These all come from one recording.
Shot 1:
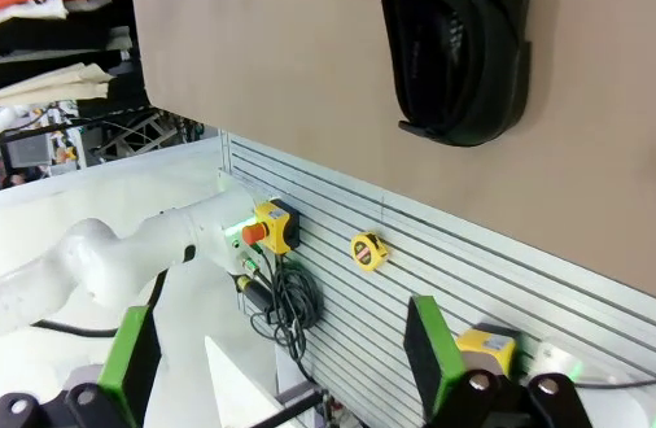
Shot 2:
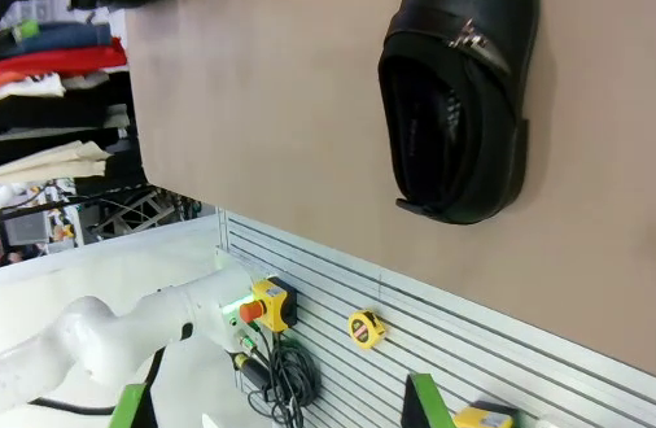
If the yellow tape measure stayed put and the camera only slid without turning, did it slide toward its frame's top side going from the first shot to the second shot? Yes
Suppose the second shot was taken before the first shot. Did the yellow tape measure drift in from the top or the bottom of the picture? The bottom
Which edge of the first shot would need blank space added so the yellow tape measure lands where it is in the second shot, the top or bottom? Top
